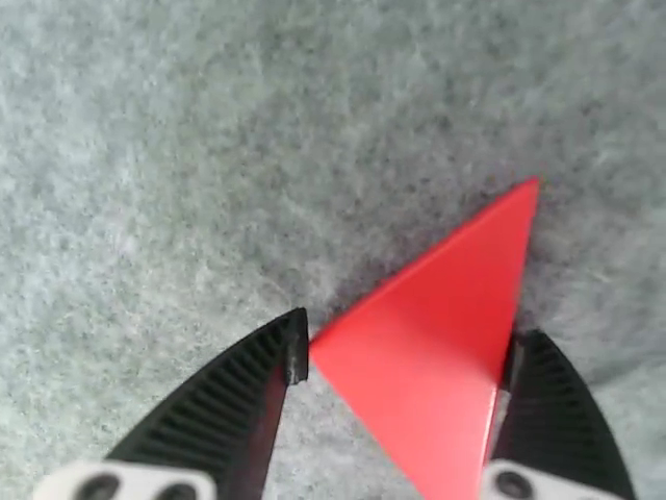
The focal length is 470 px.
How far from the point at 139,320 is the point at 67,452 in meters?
0.07

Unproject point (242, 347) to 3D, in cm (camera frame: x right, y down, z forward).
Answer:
(-1.9, 2.3, 10.6)

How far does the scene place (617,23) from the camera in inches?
3.47

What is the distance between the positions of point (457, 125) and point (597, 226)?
37 mm

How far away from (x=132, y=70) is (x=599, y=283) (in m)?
0.12

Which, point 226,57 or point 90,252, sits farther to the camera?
point 90,252

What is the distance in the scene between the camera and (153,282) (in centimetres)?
13.6

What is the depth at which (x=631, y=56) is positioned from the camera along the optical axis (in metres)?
0.09

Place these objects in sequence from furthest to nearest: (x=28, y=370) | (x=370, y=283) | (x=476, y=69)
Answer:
(x=28, y=370) > (x=370, y=283) > (x=476, y=69)

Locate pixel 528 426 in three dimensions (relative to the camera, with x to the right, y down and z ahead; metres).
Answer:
(0.036, 0.033, 0.086)

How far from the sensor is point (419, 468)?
12.3 cm

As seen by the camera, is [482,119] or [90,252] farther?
[90,252]

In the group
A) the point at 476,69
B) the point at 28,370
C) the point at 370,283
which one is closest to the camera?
the point at 476,69

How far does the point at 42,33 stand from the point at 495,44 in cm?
10.9

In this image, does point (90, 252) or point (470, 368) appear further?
point (90, 252)

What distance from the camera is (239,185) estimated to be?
0.390 feet

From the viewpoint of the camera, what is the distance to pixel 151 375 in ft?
0.49

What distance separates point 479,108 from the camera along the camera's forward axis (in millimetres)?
99

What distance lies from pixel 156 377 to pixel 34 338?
0.04 m

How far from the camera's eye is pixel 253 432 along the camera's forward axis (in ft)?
0.29

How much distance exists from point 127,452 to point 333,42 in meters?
0.09

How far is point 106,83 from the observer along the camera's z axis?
11.9cm

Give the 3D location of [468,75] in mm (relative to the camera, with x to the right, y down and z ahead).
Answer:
(29, -35, 97)
